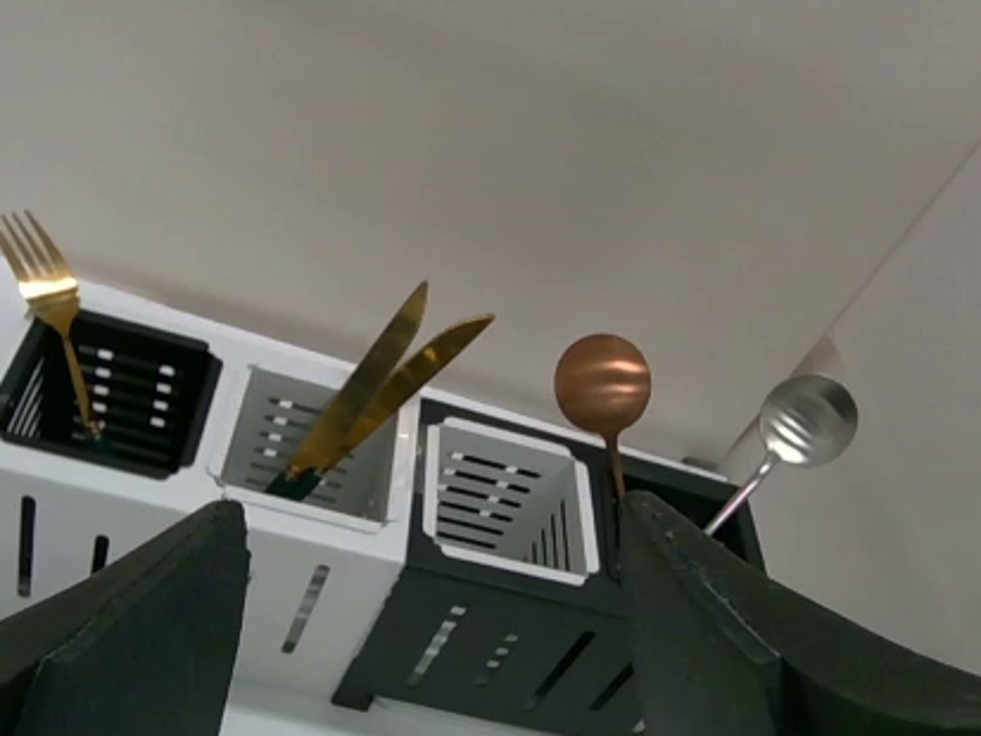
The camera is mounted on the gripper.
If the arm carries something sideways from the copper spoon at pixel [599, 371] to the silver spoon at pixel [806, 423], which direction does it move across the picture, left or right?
right

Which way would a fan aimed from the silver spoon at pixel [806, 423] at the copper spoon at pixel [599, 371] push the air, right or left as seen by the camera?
left

